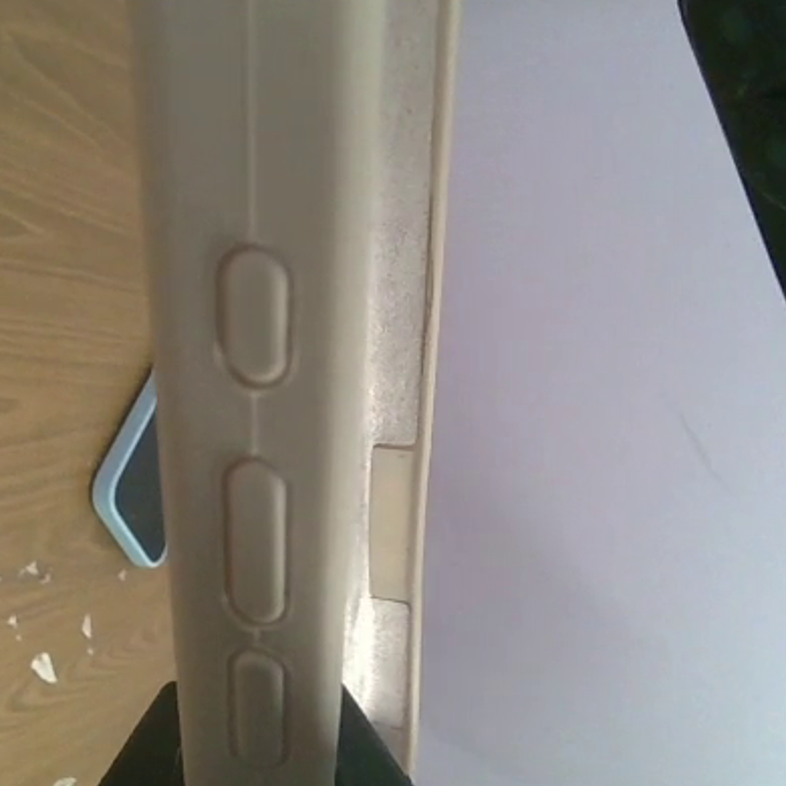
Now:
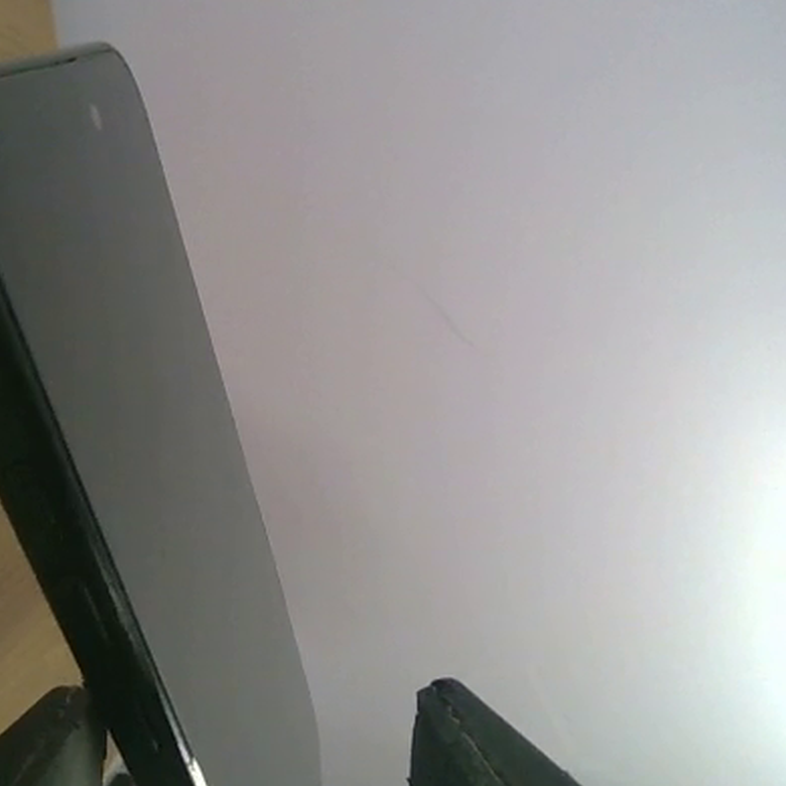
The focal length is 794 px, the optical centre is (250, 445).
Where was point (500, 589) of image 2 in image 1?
[692, 750]
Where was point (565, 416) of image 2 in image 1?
out of view
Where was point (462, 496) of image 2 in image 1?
[671, 637]
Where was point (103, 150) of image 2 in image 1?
moved
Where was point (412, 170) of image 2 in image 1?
[696, 286]
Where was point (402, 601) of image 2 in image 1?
[575, 731]
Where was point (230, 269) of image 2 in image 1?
[476, 346]
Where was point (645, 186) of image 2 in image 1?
out of view
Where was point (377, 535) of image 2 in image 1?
[565, 653]
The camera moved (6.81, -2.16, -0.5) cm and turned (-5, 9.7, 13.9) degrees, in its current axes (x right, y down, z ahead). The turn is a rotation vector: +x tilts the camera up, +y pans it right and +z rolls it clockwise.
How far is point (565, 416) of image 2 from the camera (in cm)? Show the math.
Match in image 1: out of view, so can't triangulate
Depth by eye ≈ 72.0 cm
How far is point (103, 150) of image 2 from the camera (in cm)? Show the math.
Match in image 1: it moved, so can't triangulate
Depth by eye ≈ 9.6 cm
